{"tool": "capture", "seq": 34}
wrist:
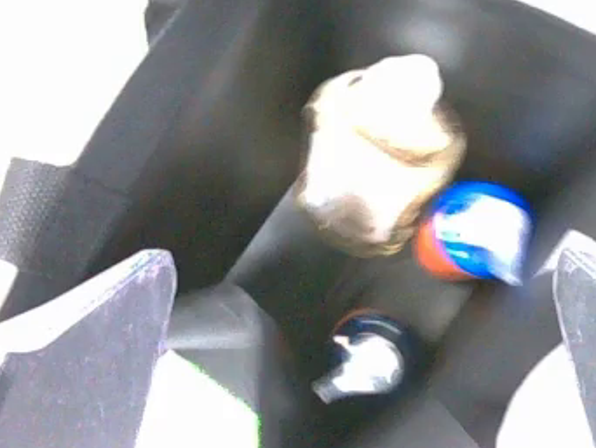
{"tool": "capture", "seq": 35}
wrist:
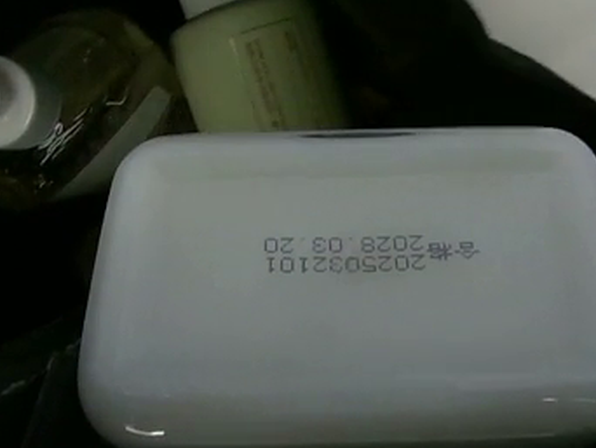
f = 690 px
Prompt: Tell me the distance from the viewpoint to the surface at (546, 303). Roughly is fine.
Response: Approx. 80 millimetres

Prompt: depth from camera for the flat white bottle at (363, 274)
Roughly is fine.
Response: Approx. 82 millimetres

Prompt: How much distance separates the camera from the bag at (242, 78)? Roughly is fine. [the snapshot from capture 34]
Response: Approx. 356 millimetres

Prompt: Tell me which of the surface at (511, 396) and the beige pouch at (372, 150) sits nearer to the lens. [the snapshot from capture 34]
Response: The surface at (511, 396)

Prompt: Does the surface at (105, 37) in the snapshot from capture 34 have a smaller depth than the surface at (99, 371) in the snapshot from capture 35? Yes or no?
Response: No

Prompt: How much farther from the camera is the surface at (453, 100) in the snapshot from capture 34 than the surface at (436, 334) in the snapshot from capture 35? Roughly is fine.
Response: 282 millimetres

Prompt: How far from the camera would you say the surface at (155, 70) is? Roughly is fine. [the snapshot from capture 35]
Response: Approx. 275 millimetres

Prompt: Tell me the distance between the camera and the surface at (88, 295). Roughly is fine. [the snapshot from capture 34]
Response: Approx. 121 millimetres

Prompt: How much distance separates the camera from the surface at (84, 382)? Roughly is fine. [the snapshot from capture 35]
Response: Approx. 84 millimetres

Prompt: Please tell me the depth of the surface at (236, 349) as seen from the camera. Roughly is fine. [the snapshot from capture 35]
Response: Approx. 81 millimetres

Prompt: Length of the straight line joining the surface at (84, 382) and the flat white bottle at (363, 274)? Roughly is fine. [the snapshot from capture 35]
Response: Approx. 35 millimetres

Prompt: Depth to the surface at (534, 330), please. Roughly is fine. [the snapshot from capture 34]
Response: Approx. 268 millimetres

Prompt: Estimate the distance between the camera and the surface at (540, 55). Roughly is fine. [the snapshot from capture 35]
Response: Approx. 409 millimetres

